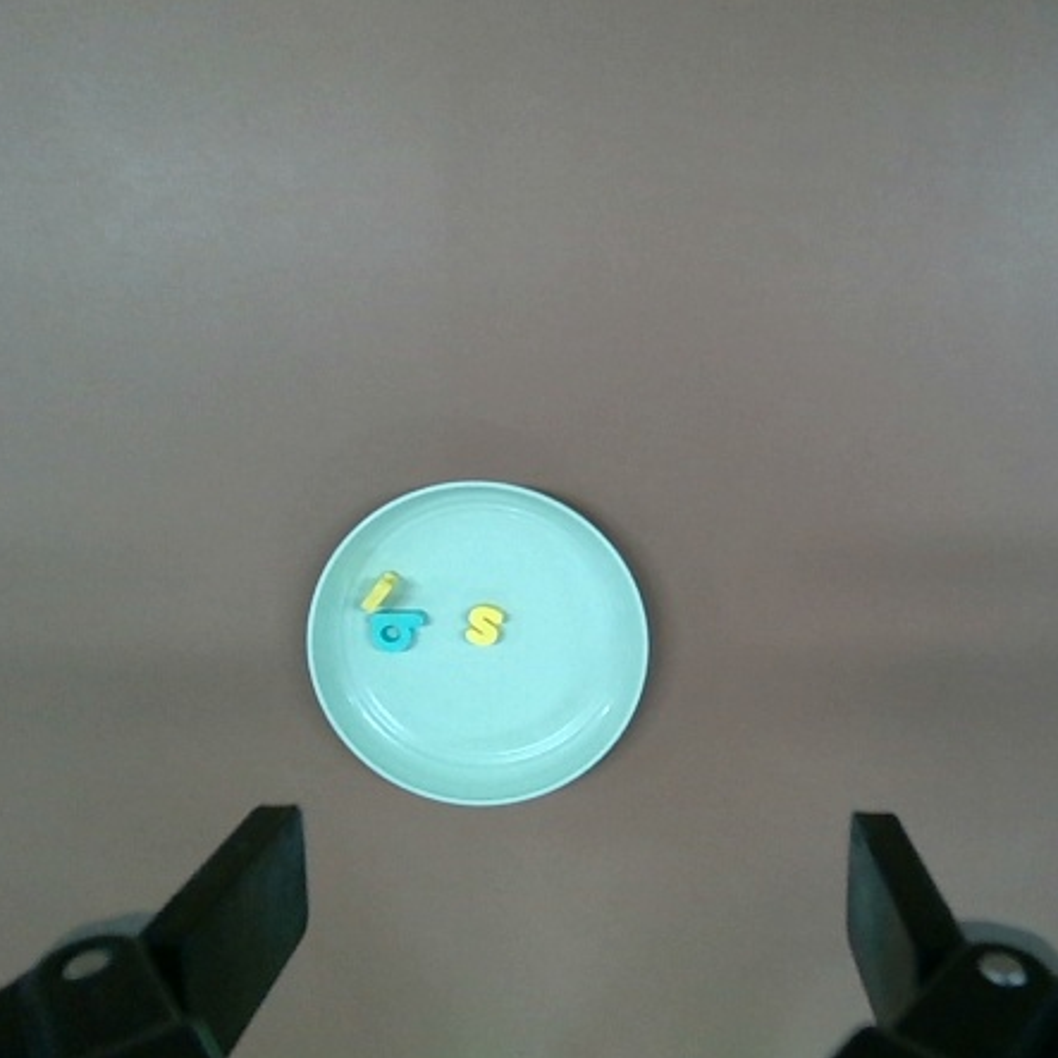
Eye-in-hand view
Not the length, the width: how wide is the blue plate? Answer in centimeters. Format: JSON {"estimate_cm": 19.7}
Camera-to-blue plate range? Answer in centimeters. Format: JSON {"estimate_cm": 57.0}
